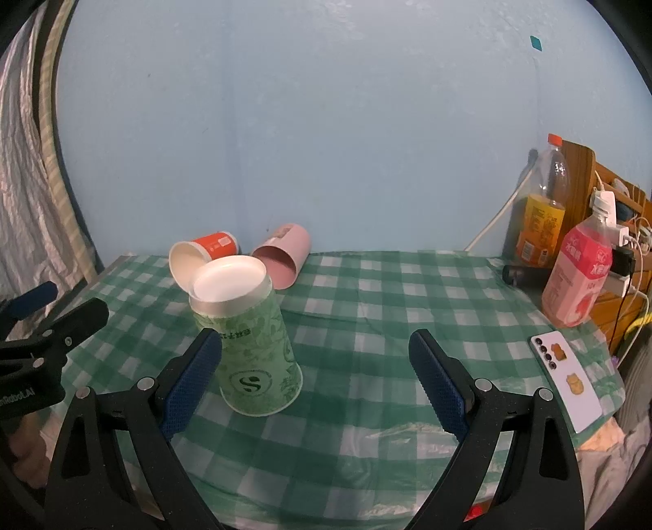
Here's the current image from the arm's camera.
Question: What's farther from the viewpoint: the spot at [383, 252] or the spot at [450, 164]?
Answer: the spot at [383, 252]

Question: What's farther from the viewpoint: the spot at [302, 89] or the spot at [258, 218]?
Answer: the spot at [258, 218]

Question: What's farther from the viewpoint: the spot at [337, 65] or the spot at [280, 165]?
Answer: the spot at [280, 165]

Question: Depth reading at the spot at [412, 212]?
Answer: 40.8 cm

